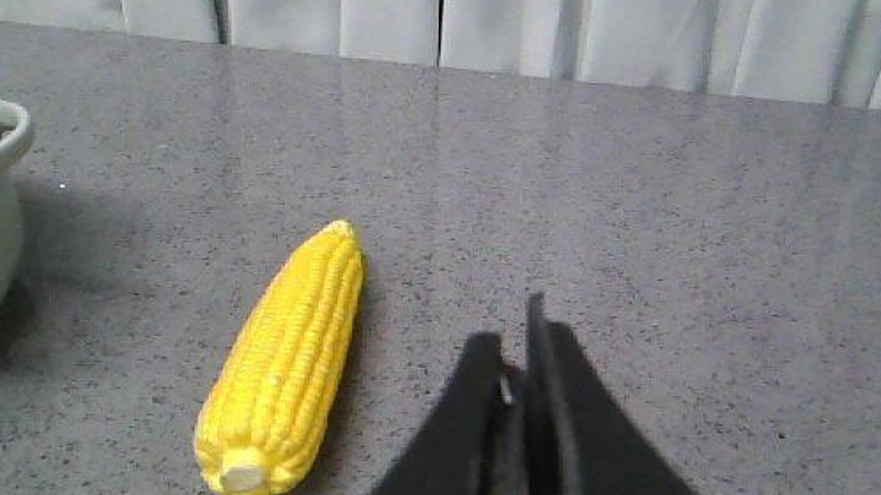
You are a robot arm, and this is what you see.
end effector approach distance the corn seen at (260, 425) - 0.18 m
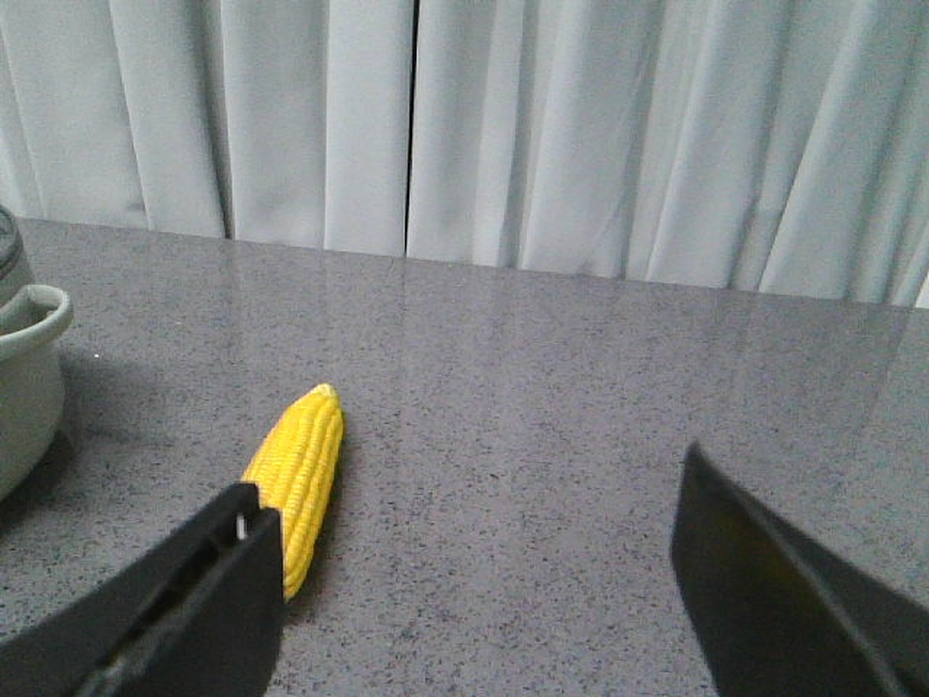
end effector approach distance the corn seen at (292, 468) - 0.24 m
